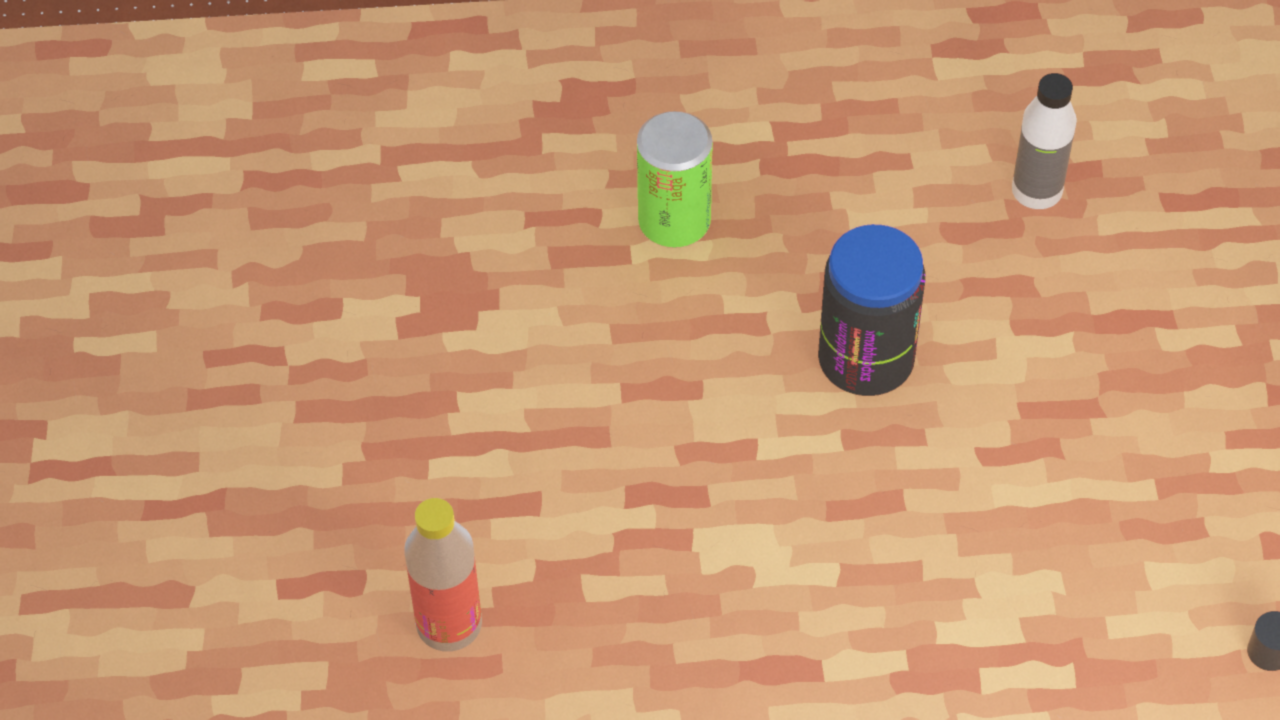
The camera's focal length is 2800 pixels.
What depth would a depth sensor at the camera report for the can at column 674, row 179?
A) 2.4 meters
B) 1.3 meters
A
Find the distance between the bottle at column 442, row 578 and the camera.
A) 7.0 meters
B) 3.2 meters
C) 2.2 meters
D) 4.8 meters
C
Depth estimate for pixel column 57, row 388, please.
A) 1.4 meters
B) 2.5 meters
B
What's the depth of pixel column 436, row 630 in this frame?
A) 4.4 meters
B) 2.3 meters
C) 1.2 meters
D) 8.4 meters
B
At what distance from the camera does the jar at column 871, row 310 appear?
A) 0.5 meters
B) 1.1 meters
C) 2.3 meters
D) 4.9 meters
C
Is it the case that pixel column 927, row 57 is closer to the camera than pixel column 1181, row 702?
A) Yes
B) No
B
If I'm looking through this camera, how far away is pixel column 270, row 18?
A) 1.7 meters
B) 2.7 meters
B
Depth reading at pixel column 866, row 329?
A) 2.3 meters
B) 5.1 meters
A
